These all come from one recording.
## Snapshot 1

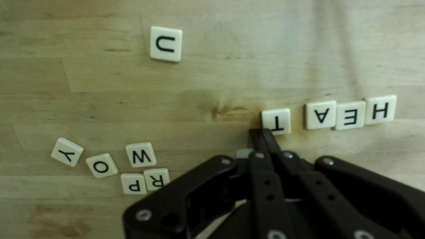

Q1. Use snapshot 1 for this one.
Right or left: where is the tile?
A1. left

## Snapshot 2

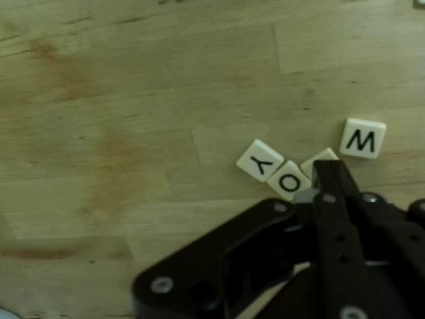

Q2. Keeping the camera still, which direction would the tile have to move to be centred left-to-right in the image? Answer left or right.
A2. left

